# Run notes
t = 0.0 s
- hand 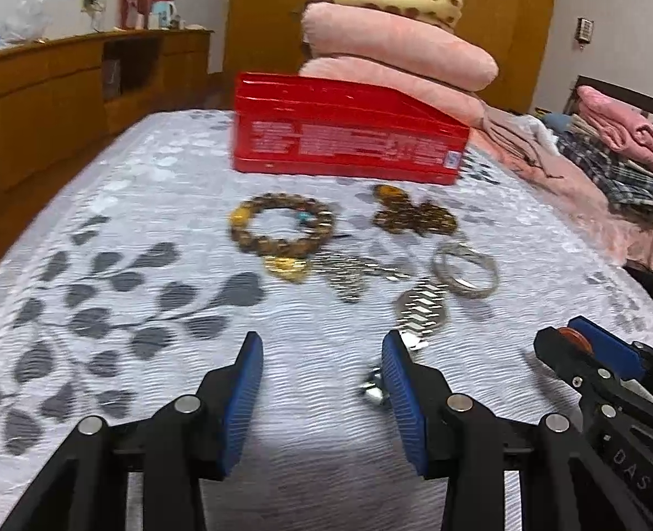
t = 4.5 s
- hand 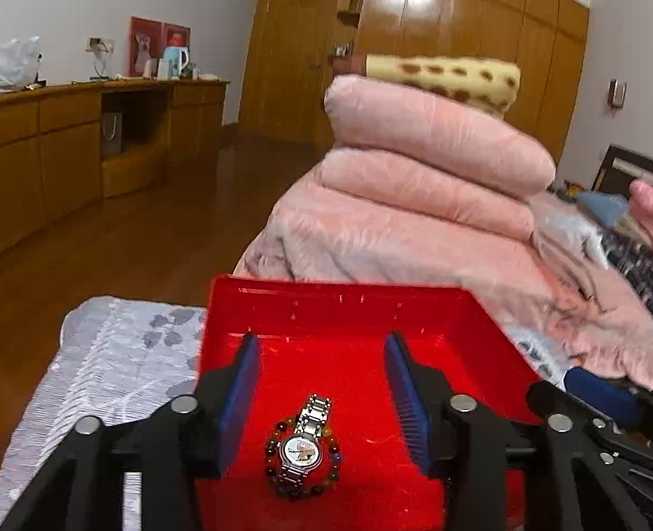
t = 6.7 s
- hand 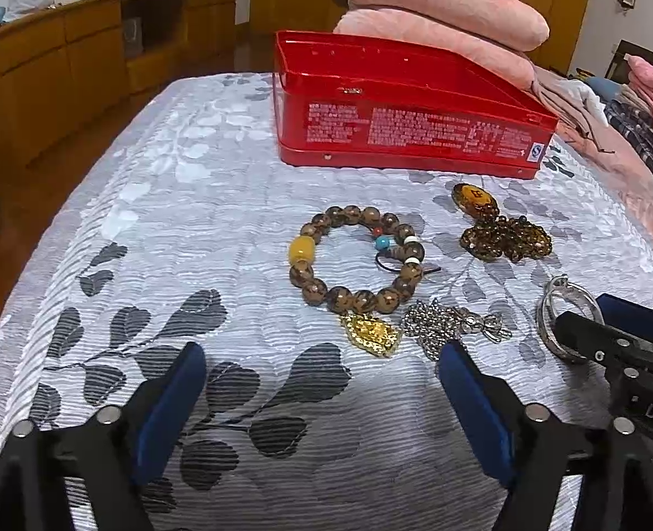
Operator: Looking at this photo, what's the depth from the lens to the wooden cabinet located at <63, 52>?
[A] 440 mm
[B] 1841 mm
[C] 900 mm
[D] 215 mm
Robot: [C]
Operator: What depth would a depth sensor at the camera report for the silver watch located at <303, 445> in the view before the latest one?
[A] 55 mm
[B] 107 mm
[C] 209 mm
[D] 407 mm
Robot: [C]
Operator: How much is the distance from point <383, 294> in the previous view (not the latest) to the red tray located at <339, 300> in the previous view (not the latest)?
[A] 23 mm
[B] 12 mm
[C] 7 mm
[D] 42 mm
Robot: [D]
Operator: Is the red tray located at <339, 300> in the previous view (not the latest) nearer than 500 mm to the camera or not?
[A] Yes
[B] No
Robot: [A]
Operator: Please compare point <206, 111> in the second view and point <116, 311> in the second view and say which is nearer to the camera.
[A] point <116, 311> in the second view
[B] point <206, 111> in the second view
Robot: [A]
